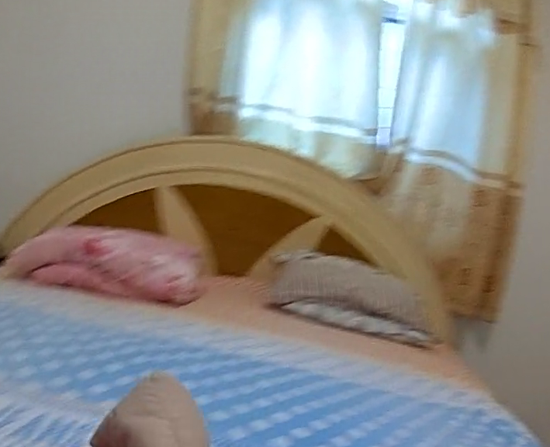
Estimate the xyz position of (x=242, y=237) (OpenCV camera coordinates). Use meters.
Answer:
(-0.124, 0.055, 1.823)

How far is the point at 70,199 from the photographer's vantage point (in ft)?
5.77

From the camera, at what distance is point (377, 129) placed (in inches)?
72.85

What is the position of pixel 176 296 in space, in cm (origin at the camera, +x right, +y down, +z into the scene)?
(-27.6, 20.3, 130.5)

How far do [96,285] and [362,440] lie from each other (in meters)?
0.84

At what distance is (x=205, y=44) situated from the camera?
178.4cm

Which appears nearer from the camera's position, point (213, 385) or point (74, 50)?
point (213, 385)

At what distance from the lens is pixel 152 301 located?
4.233 feet

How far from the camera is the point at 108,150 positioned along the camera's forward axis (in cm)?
181.7

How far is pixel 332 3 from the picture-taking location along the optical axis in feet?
5.95

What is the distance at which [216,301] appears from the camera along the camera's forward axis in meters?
1.47

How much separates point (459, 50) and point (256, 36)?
0.85m

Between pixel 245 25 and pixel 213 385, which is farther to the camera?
pixel 245 25

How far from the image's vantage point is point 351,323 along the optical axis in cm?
151.6

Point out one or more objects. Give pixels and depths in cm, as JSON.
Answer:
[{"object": "bedspread", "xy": [102, 366], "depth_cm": 81.3}]

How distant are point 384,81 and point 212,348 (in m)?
1.32

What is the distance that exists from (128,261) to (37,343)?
46.4 centimetres

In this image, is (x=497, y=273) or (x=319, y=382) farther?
(x=497, y=273)
